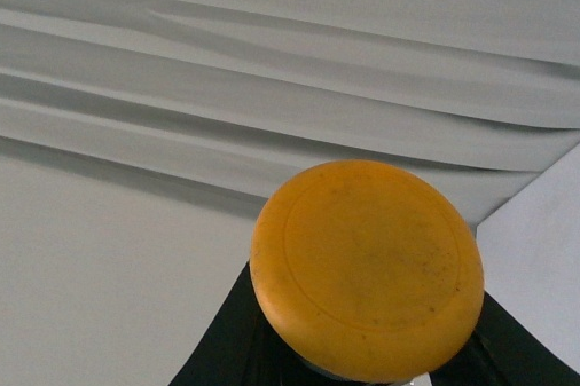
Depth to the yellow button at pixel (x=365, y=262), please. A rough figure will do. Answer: 7 centimetres
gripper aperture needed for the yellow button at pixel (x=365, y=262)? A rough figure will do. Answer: 4 centimetres
